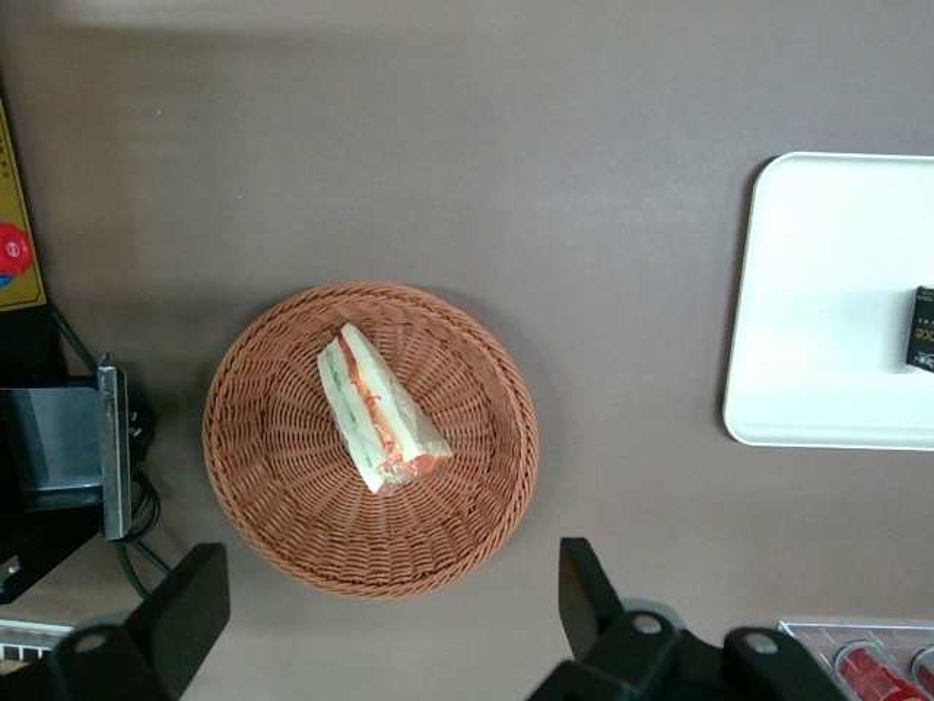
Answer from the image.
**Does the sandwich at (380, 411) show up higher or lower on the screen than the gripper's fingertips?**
Higher

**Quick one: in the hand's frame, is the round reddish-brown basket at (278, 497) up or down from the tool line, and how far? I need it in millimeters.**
Down: 143 mm

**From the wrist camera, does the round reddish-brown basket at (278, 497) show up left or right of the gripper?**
Left

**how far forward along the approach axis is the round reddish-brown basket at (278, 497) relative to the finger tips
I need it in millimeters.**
362 mm

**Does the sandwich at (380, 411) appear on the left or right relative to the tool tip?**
Left

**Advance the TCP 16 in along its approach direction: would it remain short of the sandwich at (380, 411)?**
No

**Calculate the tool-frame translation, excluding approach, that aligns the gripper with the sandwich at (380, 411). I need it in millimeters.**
Left: 57 mm, down: 35 mm

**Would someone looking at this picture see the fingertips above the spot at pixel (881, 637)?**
Yes

